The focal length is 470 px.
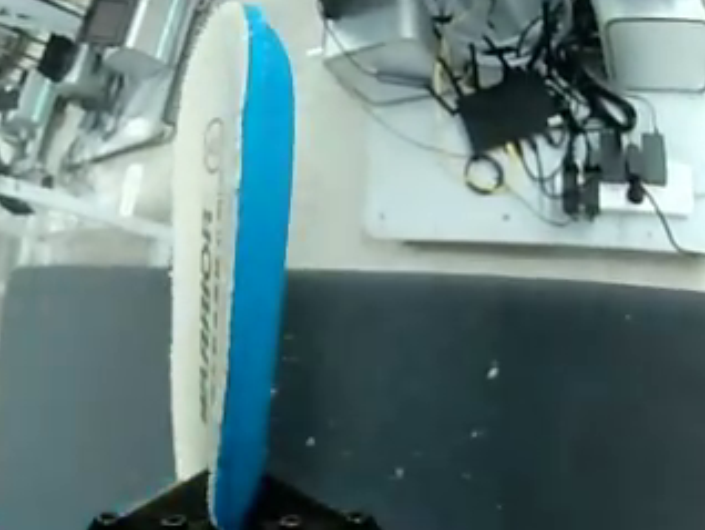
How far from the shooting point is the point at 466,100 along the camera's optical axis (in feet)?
3.04

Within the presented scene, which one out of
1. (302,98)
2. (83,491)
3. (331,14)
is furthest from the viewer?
(302,98)

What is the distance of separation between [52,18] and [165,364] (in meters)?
1.99

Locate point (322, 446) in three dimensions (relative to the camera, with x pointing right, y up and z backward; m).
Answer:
(-0.013, -0.095, -0.233)

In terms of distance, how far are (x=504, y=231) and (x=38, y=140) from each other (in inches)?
111.75

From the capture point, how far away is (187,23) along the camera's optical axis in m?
1.73

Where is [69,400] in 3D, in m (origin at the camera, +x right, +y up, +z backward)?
(-0.273, -0.132, -0.385)

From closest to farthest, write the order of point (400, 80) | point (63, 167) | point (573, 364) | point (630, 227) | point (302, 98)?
point (573, 364) < point (630, 227) < point (400, 80) < point (302, 98) < point (63, 167)

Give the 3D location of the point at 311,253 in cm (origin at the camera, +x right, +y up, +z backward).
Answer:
(-10.5, 2.8, -120.7)

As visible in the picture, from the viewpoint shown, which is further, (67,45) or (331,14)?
(67,45)

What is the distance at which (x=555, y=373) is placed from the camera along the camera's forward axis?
0.605 ft

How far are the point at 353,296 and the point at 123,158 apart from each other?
1965mm

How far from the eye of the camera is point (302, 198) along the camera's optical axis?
4.138 feet

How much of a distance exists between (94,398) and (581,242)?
0.80 metres

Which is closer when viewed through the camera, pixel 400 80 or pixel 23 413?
pixel 23 413

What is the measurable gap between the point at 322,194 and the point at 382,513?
1067 millimetres

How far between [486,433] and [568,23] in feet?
2.80

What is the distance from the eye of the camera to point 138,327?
34.5cm

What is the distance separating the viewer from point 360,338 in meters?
0.24

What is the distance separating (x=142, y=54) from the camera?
1582mm

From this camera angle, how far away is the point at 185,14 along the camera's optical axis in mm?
1718

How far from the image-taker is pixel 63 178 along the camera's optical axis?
2.21m

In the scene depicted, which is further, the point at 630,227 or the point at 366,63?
the point at 366,63
